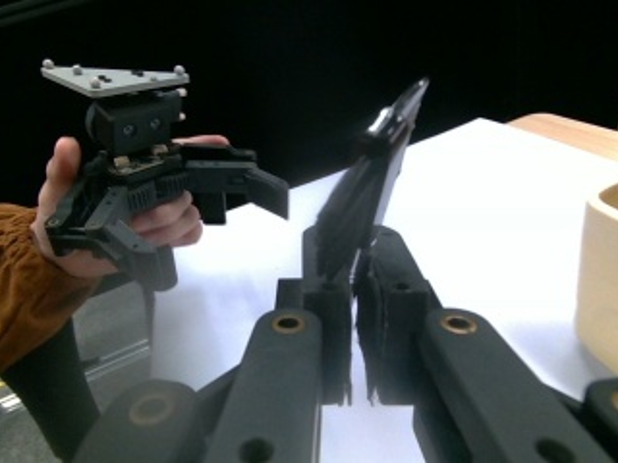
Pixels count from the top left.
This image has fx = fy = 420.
Query: distance camera the spot at pixel column 277, row 143
[1] 16.9in
[2] 36.2in
[3] 7.9in
[4] 77.6in
Result: 2
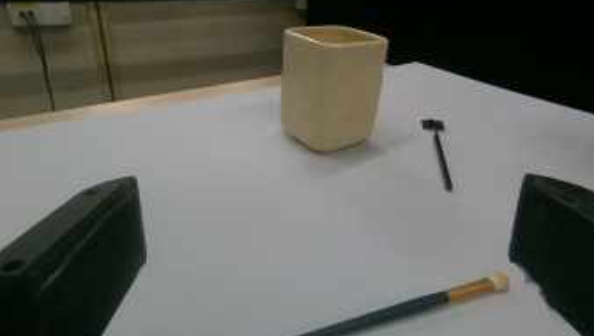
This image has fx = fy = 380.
Query: distance camera the spot at pixel column 126, row 82
[1] 242.1in
[2] 118.4in
[3] 57.9in
Result: 3
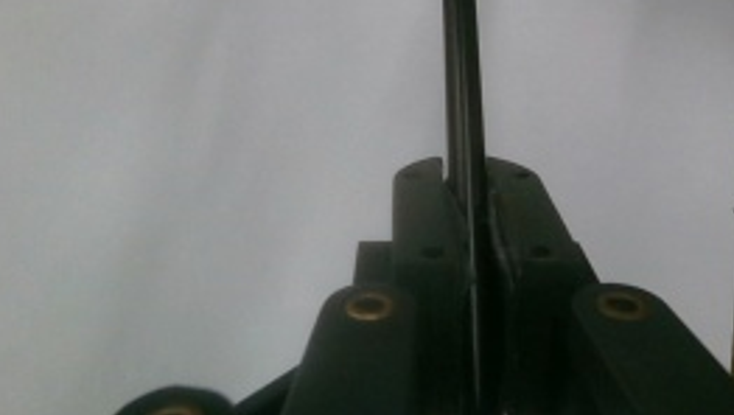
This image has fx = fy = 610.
Query: distance camera the spot at pixel column 303, row 298
[1] 3.2in
[2] 6.8in
[3] 14.5in
Result: 2
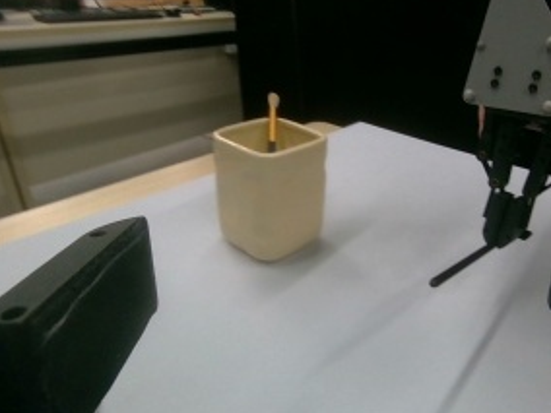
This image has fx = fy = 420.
Query: distance camera the spot at pixel column 387, row 398
[1] 5.9in
[2] 10.3in
[3] 3.4in
Result: 2
